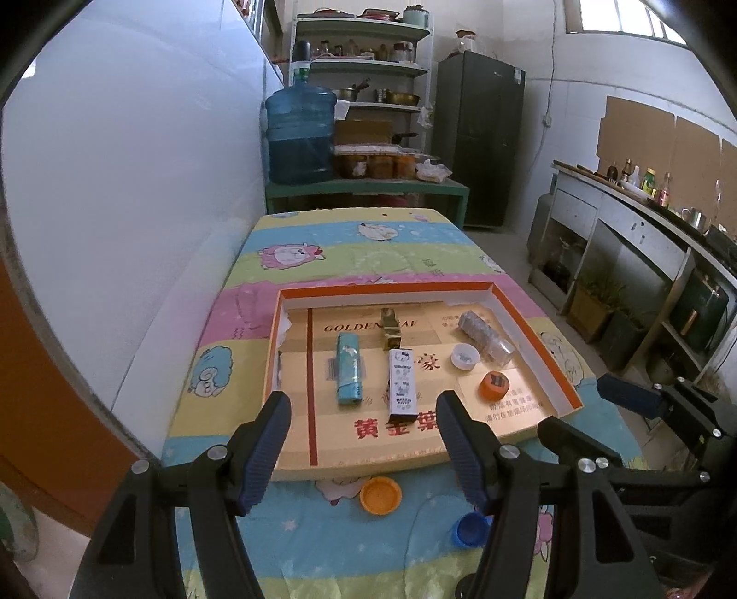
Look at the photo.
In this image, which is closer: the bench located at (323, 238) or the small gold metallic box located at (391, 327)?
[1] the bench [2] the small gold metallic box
[2]
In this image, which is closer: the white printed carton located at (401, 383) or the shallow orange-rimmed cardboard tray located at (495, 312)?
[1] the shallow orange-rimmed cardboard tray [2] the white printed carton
[2]
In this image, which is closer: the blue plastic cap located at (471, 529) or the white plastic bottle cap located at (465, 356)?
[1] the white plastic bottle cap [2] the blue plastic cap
[2]
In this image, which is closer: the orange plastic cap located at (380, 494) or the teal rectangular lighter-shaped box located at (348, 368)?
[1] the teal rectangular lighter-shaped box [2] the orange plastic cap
[2]
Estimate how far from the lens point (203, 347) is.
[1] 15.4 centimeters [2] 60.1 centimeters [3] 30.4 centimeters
[3]
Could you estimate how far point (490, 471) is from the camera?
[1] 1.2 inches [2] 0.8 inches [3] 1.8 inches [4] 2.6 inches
[4]
